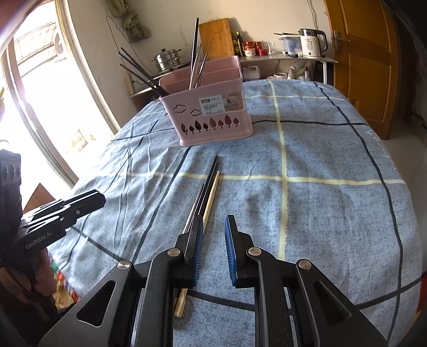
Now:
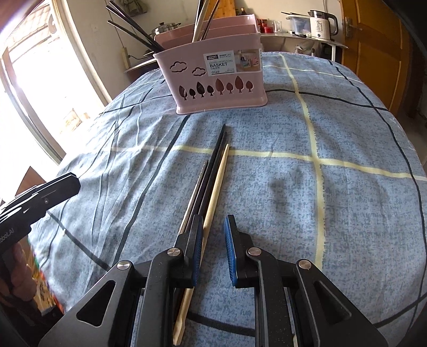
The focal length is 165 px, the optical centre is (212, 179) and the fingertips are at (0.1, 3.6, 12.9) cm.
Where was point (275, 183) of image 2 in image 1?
[250, 198]
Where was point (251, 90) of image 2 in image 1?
[238, 125]
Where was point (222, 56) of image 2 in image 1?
[213, 99]
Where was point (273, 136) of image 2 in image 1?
[253, 163]
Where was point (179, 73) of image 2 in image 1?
[180, 114]
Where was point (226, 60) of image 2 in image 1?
[217, 103]
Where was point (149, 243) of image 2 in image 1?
[161, 243]
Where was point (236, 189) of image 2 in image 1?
[223, 203]
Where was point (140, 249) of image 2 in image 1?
[154, 247]
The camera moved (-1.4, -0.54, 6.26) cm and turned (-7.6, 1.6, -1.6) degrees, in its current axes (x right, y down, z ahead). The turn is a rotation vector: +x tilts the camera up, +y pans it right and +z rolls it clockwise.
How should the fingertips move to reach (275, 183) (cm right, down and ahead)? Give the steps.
In image 1: (250, 198)
Lens distortion: small
Corrected for the turn = (250, 198) rotated by (7.6, -1.6, 1.6) degrees = (245, 177)
Disparity in x = 245 − 275 = -30 px
Pixels from centre = 245 − 212 = 33 px
Depth = (focal length × move right − pixels from centre × move ahead) / disparity = (165 × (-1.4) − 33 × 6.26) / (-30) = (-231 − 206.58) / (-30) = -437.58 / (-30) = 14.6 cm
Right of the camera ≈ 5.9 cm
Down from the camera ≈ 0.4 cm
From the fingertips = (right, down, depth) − fingertips = (5.9, 0.4, 14.6) − (0.1, 3.6, 12.9) = (5.8, -3.2, 1.7) cm
Between the fingers? no
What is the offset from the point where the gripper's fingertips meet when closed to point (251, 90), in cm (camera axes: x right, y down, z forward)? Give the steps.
In image 1: (238, 125)
Lens distortion: too large to triangulate
Depth by eye ≈ 20.4 cm
Right of the camera ≈ 5.5 cm
Down from the camera ≈ -12.5 cm
From the fingertips = (right, down, depth) − fingertips = (5.5, -12.5, 20.4) − (0.1, 3.6, 12.9) = (5.4, -16.1, 7.5) cm
Between the fingers? no
